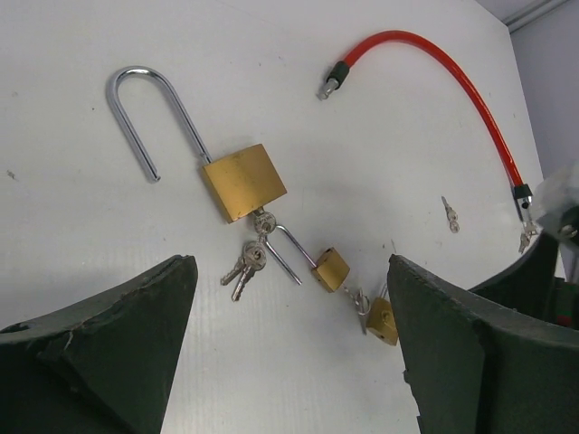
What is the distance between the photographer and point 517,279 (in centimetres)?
25.4

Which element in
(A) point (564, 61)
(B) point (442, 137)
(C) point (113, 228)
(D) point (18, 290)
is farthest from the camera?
(A) point (564, 61)

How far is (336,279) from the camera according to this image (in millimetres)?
298

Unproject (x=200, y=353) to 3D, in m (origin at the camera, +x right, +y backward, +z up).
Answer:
(-0.059, -0.232, -0.088)

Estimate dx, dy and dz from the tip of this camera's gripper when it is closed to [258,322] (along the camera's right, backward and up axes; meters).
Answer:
(-0.023, -0.112, -0.057)

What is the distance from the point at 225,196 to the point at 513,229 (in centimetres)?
49.6

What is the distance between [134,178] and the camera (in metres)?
0.230

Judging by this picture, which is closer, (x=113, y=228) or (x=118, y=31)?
(x=113, y=228)

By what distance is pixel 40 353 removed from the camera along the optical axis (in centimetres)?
6.0

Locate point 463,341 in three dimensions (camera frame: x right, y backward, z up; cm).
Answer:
(4.1, -8.2, -2.8)

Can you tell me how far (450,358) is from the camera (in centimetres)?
8.9

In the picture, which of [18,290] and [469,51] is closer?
[18,290]

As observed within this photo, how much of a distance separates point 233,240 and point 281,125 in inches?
4.60

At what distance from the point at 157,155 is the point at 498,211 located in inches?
19.75

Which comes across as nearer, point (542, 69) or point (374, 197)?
point (374, 197)

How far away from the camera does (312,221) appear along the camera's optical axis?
31.2 centimetres

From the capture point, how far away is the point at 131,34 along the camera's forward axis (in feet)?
0.816

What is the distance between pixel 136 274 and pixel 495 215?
0.503m

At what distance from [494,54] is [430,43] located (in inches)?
10.12

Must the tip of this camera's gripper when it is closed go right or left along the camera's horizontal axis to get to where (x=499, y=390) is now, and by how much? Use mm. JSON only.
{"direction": "right", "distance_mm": 40}

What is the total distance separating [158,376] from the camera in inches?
4.39

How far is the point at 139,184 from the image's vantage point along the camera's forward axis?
9.11 inches

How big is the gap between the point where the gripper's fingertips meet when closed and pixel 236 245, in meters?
0.121

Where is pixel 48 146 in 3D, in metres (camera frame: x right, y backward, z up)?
(-0.141, -0.205, 0.044)

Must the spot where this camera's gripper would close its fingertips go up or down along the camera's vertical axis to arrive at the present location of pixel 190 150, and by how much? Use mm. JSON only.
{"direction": "up", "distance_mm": 69}

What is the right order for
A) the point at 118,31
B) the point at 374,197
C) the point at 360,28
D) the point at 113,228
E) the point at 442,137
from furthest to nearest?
1. the point at 442,137
2. the point at 360,28
3. the point at 374,197
4. the point at 118,31
5. the point at 113,228

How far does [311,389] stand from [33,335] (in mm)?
247
